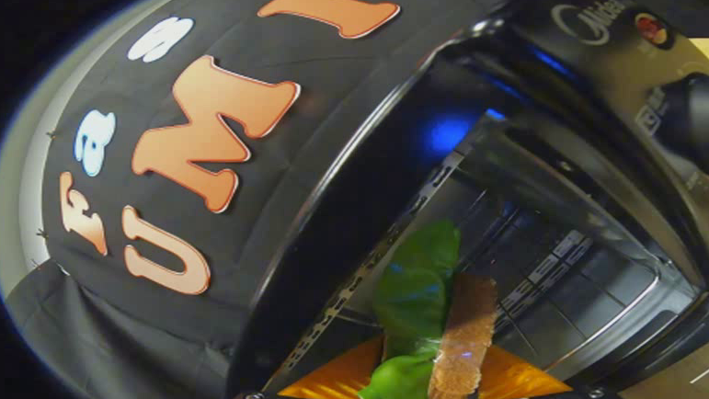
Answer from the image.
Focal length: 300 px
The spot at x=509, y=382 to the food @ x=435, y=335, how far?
Approximately 3.3 centimetres.

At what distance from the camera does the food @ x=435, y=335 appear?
Approximately 8.8 centimetres.

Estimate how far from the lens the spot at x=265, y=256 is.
Approximately 70.6 centimetres.

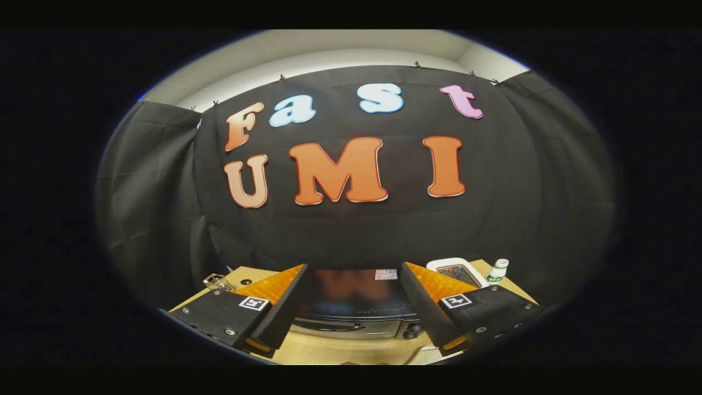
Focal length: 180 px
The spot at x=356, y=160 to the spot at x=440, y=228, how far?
Approximately 49.2 centimetres.

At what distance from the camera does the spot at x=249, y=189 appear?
Approximately 81.5 centimetres.

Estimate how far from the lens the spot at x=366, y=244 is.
Approximately 76.8 centimetres.

